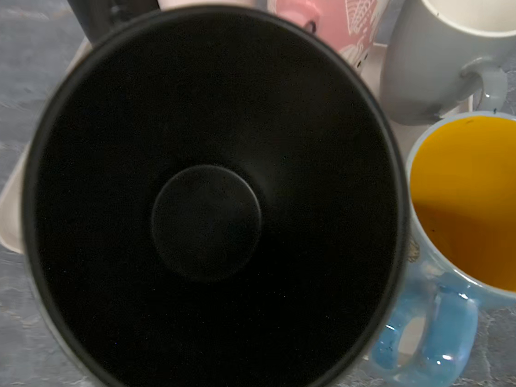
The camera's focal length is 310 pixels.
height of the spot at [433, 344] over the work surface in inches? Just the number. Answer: 4.1
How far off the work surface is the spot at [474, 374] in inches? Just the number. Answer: 0.0
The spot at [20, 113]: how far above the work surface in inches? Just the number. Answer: 0.0
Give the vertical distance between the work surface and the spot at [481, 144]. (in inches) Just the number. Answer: 4.1
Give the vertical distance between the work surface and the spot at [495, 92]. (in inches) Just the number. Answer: 3.6
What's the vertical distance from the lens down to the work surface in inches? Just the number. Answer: 9.9
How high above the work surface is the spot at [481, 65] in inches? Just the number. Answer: 3.6
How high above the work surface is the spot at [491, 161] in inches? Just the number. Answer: 3.9
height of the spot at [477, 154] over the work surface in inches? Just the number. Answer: 3.9
